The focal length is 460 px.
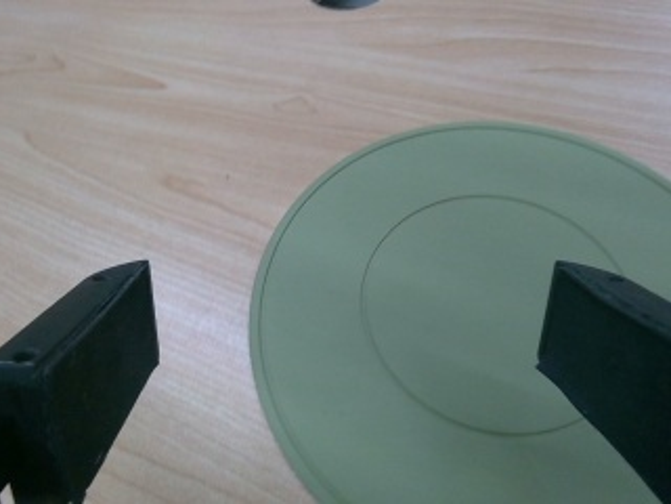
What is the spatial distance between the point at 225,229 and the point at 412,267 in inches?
2.94

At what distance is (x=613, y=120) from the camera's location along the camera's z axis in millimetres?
189

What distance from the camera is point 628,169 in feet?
0.561

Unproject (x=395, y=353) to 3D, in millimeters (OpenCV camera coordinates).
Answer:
(18, 32, 144)

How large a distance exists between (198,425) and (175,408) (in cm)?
1.0

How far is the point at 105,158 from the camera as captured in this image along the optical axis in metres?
0.208

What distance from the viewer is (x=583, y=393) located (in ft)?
0.277

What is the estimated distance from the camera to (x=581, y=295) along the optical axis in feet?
0.277

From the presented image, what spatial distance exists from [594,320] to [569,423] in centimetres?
6.4

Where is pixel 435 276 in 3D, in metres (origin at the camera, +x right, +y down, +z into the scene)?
(0.033, 0.008, 0.157)

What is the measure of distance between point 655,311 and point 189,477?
0.127 metres

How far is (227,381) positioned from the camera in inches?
5.88

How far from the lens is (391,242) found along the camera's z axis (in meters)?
0.165

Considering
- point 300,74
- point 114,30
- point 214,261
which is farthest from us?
point 114,30

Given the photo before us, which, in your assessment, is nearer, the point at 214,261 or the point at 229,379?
the point at 229,379

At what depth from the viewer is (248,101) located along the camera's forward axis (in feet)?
0.712

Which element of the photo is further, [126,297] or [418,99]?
[418,99]

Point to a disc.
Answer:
(342, 3)
